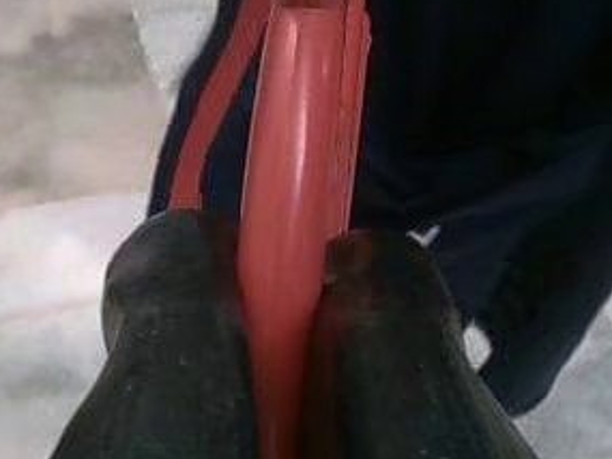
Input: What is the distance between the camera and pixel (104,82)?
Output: 90.1 cm
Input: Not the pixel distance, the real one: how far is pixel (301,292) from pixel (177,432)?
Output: 2.6 cm
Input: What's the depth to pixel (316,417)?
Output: 7.5 cm
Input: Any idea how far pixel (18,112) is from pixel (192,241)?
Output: 86.1 cm
